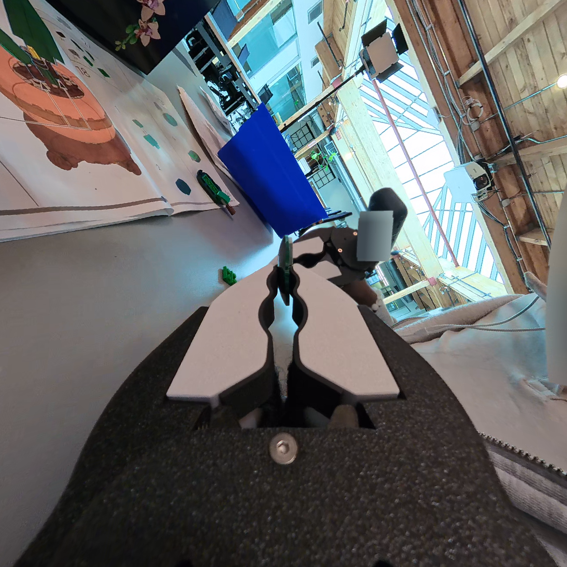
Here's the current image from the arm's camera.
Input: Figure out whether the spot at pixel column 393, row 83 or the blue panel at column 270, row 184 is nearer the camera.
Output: The blue panel at column 270, row 184
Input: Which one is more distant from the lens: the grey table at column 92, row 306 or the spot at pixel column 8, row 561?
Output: The grey table at column 92, row 306
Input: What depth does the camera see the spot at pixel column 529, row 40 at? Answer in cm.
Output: ~238.9 centimetres
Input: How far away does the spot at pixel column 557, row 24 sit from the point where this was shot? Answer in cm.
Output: ~214.2 centimetres
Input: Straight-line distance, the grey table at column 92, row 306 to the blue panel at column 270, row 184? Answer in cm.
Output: ~36.1 centimetres
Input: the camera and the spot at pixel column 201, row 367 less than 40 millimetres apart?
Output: No
